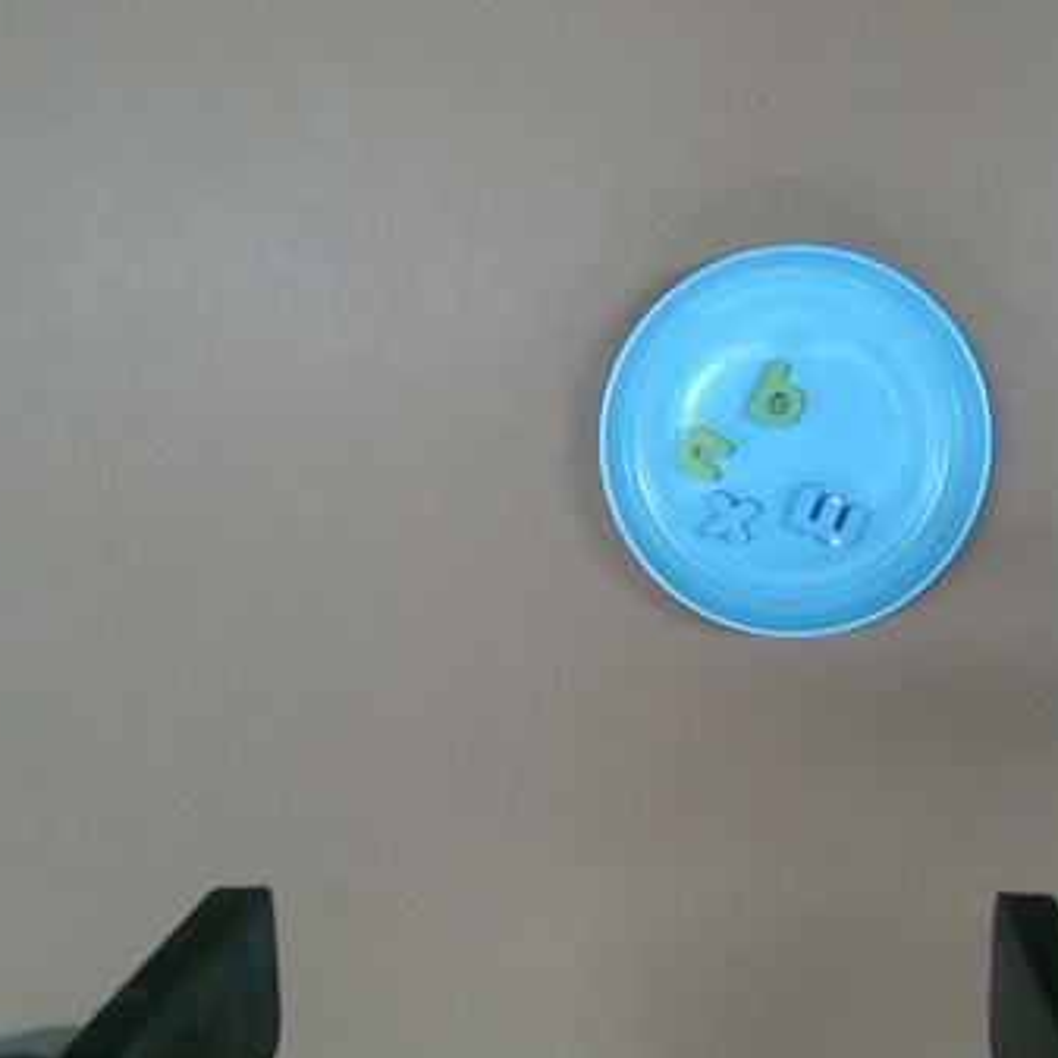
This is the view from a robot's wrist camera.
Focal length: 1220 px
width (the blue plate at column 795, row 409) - 0.199m.
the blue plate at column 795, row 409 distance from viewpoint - 0.637m.
